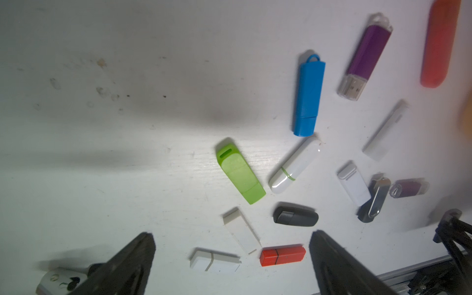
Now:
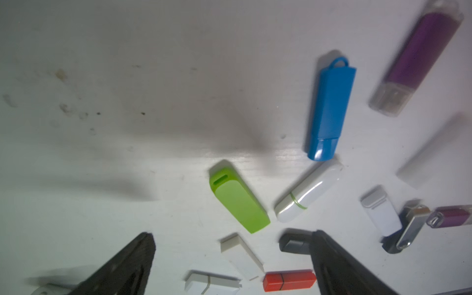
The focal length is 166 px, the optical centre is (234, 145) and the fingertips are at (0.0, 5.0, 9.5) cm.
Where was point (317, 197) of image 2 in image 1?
[303, 169]
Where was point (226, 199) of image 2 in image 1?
[230, 173]
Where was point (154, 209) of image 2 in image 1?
[167, 185]
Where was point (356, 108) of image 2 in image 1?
[328, 94]
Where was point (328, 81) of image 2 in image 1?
[306, 72]
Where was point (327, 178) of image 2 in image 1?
[309, 152]
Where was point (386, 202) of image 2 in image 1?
[357, 174]
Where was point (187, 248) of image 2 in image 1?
[194, 224]
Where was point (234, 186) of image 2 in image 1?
[237, 160]
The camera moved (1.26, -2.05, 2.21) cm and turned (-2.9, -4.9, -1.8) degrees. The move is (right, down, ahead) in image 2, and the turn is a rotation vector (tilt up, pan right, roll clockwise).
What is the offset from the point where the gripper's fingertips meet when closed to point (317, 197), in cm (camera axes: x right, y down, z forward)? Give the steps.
Match in image 1: (303, 169)
Lens distortion: small
Without the rotation = (303, 169) rotated by (2.9, 4.9, 1.8) degrees = (319, 164)
Parallax in y = 164 − 197 = -33 px
Pixels from centre = 164 − 145 = 19 px
Depth = (focal length × move down − pixels from centre × move ahead) ÷ parallax = (166 × (-2.05) − 19 × 2.21) ÷ (-33) = (-340.3 − 41.99) ÷ (-33) = -382.29 ÷ (-33) = 11.6 cm
Right of the camera ≈ 5.9 cm
Down from the camera ≈ 3.4 cm
From the fingertips = (right, down, depth) − fingertips = (5.9, 3.4, 11.6) − (0.0, 5.0, 9.5) = (5.9, -1.6, 2.1) cm
Between the fingers? no
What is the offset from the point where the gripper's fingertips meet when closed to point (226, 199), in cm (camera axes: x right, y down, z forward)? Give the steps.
Match in image 1: (230, 173)
Lens distortion: small
Without the rotation = (230, 173) rotated by (2.9, 4.9, 1.8) degrees = (243, 165)
Parallax in y = 165 − 199 = -34 px
Pixels from centre = 165 − 145 = 20 px
Depth = (focal length × move down − pixels from centre × move ahead) ÷ parallax = (166 × (-2.05) − 20 × 2.21) ÷ (-34) = (-340.3 − 44.2) ÷ (-34) = -384.5 ÷ (-34) = 11.3 cm
Right of the camera ≈ -0.5 cm
Down from the camera ≈ 3.5 cm
From the fingertips = (right, down, depth) − fingertips = (-0.5, 3.5, 11.3) − (0.0, 5.0, 9.5) = (-0.5, -1.5, 1.8) cm
Between the fingers? no
